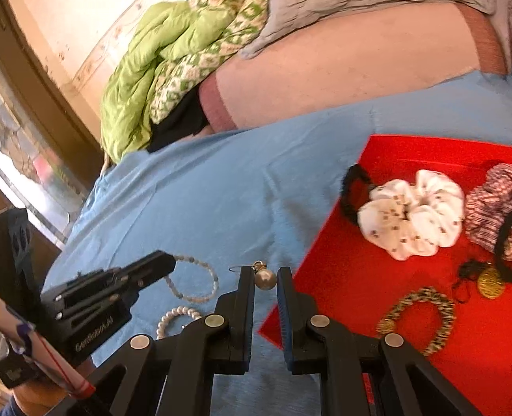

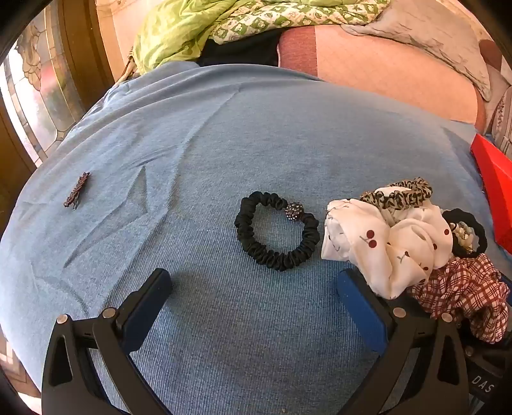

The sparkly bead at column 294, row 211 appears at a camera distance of 13.0 centimeters.
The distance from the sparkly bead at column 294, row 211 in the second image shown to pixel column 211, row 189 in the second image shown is 6.7 centimeters.
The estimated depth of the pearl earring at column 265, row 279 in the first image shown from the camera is 11.8 centimeters.
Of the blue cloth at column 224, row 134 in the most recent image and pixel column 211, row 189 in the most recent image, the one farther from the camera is the blue cloth at column 224, row 134 in the most recent image.
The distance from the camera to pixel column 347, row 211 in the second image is 8.7 centimeters.
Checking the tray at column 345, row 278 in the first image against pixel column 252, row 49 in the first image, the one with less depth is the tray at column 345, row 278 in the first image.
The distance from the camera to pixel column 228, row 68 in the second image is 36.0 centimeters.
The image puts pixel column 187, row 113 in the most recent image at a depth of 25.0 centimeters.
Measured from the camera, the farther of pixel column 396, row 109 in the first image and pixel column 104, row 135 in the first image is pixel column 104, row 135 in the first image.
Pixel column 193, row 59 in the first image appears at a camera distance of 52.2 centimeters.
